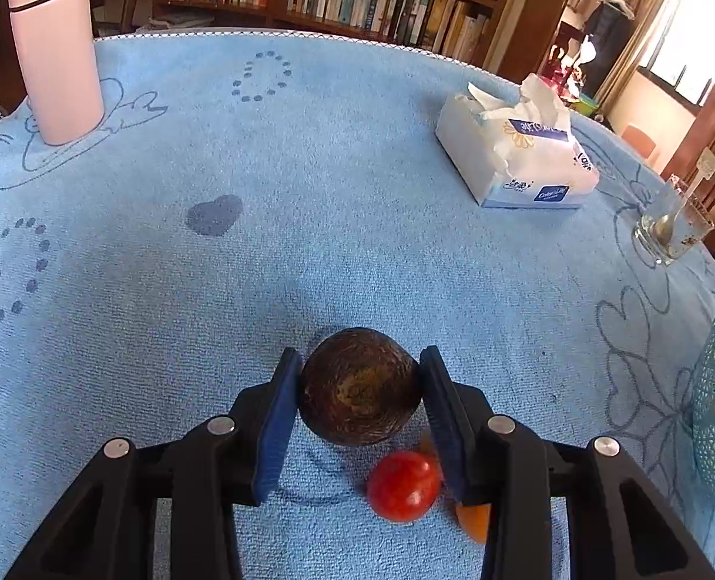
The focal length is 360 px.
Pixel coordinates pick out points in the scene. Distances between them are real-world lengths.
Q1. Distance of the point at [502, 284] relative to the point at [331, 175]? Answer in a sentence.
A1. The distance is about 5.0 inches.

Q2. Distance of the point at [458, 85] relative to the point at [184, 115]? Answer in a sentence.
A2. The distance is about 10.5 inches.

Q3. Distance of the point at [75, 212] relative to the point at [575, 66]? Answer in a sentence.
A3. The distance is about 134.8 inches.

